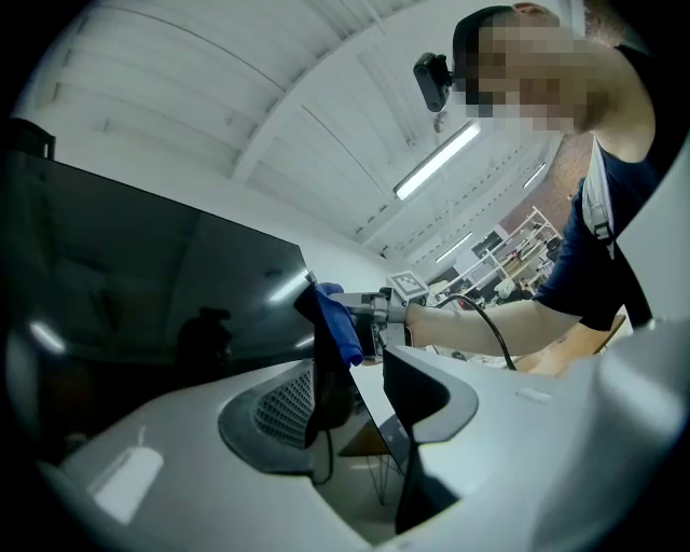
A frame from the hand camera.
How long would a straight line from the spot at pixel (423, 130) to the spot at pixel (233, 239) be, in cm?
Approximately 203.5 cm.
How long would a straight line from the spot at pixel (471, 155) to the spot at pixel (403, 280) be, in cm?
Approximately 290.0 cm.
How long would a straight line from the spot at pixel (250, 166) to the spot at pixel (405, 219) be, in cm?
Approximately 229.3 cm.
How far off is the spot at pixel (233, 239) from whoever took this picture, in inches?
Approximately 7.5 in.
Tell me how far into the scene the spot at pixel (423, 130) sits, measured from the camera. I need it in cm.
Approximately 128.5 cm.
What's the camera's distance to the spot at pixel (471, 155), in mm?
Approximately 1772 mm.
